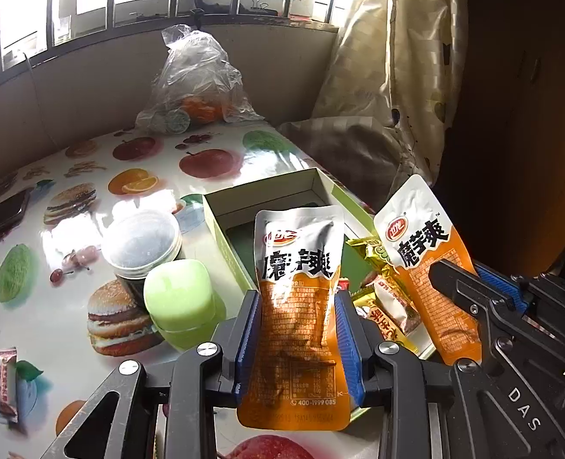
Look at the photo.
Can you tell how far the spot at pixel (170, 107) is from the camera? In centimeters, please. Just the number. 41.8
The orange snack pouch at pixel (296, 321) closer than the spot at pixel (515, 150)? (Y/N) Y
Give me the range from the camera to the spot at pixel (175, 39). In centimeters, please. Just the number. 34.1
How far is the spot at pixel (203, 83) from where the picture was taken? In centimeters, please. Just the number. 39.1
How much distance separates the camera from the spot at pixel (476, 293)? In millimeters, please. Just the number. 103
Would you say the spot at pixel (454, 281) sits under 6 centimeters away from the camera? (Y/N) N
